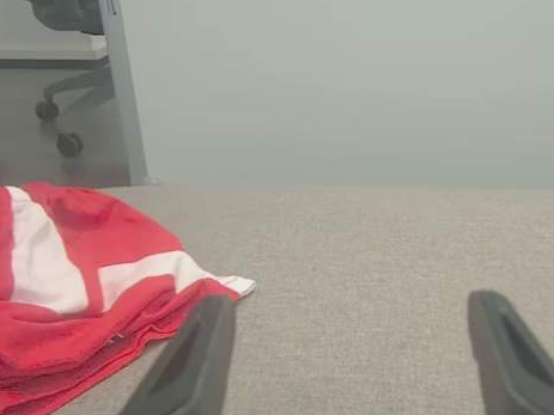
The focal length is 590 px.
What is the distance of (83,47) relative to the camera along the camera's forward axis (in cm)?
240.6

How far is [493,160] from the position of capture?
0.80m

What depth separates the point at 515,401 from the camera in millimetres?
76

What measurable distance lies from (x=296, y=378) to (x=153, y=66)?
24.57 inches

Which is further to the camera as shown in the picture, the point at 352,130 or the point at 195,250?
the point at 352,130

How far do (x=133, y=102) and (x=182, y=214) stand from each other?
1.396 feet

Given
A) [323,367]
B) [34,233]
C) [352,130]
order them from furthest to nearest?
[352,130] → [34,233] → [323,367]

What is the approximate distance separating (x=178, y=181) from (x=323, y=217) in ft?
1.57

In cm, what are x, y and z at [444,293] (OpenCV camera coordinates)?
(9.9, 5.1, 34.5)

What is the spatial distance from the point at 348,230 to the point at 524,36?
1.474ft

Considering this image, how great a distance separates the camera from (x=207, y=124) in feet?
2.80

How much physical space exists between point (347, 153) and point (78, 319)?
1.840 ft

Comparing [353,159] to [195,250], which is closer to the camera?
[195,250]

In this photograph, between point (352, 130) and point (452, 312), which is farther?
point (352, 130)

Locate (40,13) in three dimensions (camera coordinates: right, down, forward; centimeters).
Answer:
(-64.2, -53.0, 174.9)

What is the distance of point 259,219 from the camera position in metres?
0.46

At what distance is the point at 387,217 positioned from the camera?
1.477 feet

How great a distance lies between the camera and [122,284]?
0.35m

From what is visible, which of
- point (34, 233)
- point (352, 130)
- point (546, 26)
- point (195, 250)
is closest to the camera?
point (34, 233)

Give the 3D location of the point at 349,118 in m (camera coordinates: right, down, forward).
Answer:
(0.099, -0.119, 0.810)

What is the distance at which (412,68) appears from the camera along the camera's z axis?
764mm

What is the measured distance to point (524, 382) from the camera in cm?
7.9
